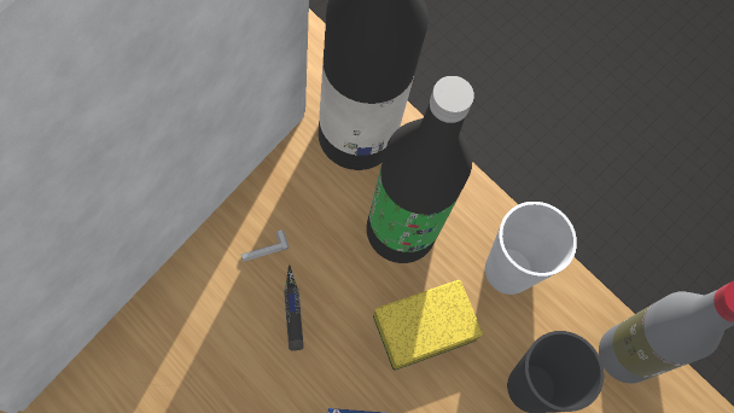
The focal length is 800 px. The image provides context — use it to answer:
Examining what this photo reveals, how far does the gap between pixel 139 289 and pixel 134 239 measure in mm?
113

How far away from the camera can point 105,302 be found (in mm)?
760

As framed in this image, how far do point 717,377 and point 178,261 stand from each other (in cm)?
142.7

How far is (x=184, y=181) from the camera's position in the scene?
0.728 m

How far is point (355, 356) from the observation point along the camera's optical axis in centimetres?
81.0

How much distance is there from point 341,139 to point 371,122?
0.189 ft

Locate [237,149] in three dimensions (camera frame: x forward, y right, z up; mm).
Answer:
(788, -128, 57)

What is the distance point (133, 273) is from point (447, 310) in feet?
1.019

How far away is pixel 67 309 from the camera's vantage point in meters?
0.694

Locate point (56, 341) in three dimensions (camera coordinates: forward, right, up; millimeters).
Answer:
(719, -280, -121)

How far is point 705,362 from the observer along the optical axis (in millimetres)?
1822

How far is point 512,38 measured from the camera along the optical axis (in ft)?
6.851

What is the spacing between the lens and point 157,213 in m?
0.723

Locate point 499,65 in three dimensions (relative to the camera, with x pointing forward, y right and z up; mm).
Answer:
(2055, 339, 361)

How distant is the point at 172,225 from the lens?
77.4cm

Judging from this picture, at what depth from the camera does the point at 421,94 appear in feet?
6.578
